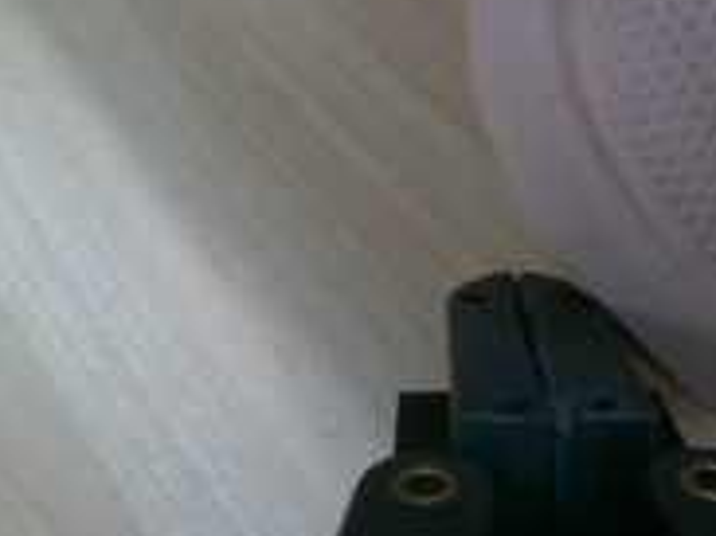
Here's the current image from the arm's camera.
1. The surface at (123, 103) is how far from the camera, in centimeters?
About 14.2 centimeters from the camera.
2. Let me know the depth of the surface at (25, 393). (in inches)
Roughly 5.4 inches from the viewpoint.
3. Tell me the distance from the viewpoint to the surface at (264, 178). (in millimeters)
138 millimeters, roughly.
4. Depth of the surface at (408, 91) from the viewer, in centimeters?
13.8 centimeters, roughly.
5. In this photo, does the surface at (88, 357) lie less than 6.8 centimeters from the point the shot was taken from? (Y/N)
N
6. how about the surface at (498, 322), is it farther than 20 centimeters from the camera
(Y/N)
N
